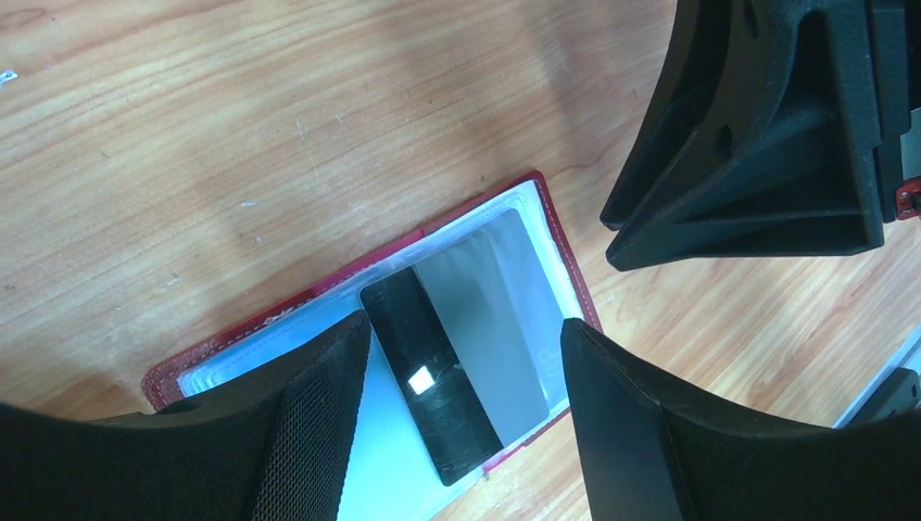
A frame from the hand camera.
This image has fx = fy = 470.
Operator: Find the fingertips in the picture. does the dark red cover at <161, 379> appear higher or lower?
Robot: lower
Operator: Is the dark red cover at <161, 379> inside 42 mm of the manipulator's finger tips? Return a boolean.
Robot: false
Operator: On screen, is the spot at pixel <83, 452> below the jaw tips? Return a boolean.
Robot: true
